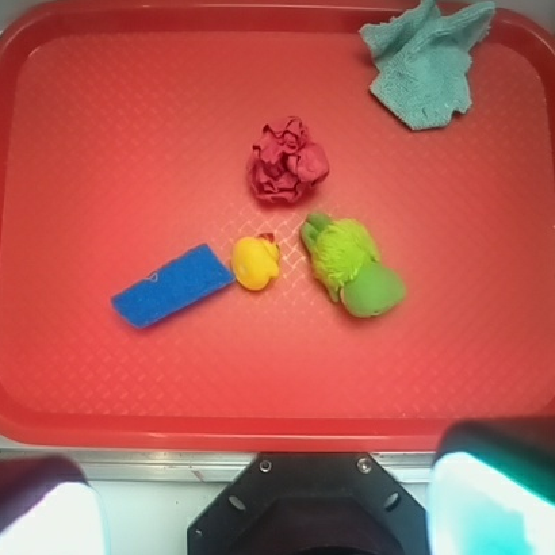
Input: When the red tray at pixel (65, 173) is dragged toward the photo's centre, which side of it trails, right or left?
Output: left
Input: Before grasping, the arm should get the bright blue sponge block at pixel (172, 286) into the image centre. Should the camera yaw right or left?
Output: left
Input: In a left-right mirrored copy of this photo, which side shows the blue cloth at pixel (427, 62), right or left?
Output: left
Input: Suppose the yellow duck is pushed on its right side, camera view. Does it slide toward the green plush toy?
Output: no
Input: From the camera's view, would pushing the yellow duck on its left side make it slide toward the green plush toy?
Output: yes
